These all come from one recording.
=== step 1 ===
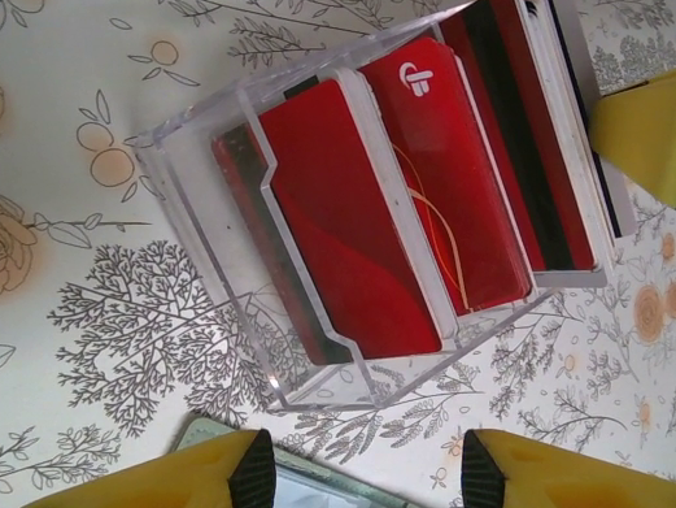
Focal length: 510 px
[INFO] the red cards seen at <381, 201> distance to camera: 14 centimetres
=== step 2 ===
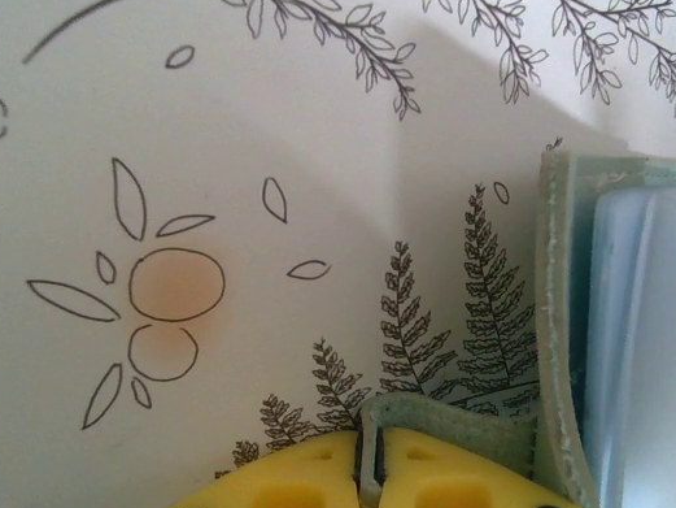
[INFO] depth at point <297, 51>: 7 centimetres
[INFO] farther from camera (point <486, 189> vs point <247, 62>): point <486, 189>
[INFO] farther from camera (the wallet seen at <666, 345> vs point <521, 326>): point <521, 326>
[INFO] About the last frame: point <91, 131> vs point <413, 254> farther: point <413, 254>
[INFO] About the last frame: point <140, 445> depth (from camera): 7 centimetres
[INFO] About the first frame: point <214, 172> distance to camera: 17 centimetres
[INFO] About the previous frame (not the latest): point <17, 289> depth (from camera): 14 centimetres
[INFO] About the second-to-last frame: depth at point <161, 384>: 16 centimetres
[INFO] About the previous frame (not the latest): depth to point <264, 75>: 19 centimetres
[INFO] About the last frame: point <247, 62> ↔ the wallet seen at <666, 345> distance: 7 centimetres
